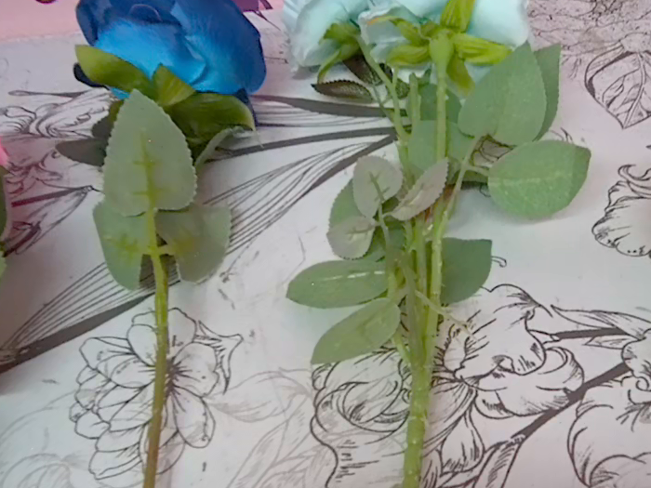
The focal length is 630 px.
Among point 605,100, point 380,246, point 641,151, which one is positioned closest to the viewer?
point 380,246

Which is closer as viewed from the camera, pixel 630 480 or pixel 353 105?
pixel 630 480

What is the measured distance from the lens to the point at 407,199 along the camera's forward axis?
9.48 inches

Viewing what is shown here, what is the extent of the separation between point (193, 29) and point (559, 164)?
0.16 metres

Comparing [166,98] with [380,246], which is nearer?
[380,246]

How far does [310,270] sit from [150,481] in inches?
3.37

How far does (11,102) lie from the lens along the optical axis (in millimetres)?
368

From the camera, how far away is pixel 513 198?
22.8cm

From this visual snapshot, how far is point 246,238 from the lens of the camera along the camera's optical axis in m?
0.27

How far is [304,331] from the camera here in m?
0.23

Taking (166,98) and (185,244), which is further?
(166,98)

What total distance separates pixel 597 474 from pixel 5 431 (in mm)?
189

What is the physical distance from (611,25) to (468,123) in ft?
0.50

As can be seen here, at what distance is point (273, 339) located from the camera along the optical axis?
233 mm

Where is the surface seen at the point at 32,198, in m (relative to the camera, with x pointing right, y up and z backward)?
(-0.121, 0.016, -0.312)

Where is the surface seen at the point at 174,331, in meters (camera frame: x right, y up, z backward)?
(-0.052, -0.031, -0.244)

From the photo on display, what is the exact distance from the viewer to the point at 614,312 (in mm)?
212

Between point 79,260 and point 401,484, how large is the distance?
0.535 feet

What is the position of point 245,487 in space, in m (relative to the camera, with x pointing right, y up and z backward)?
(-0.023, -0.069, -0.194)

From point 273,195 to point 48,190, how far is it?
0.325 ft

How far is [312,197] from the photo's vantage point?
0.28 meters

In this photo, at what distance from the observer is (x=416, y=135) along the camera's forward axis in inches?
10.67

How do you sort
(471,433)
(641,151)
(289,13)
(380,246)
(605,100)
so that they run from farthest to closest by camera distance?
(289,13) → (605,100) → (641,151) → (380,246) → (471,433)
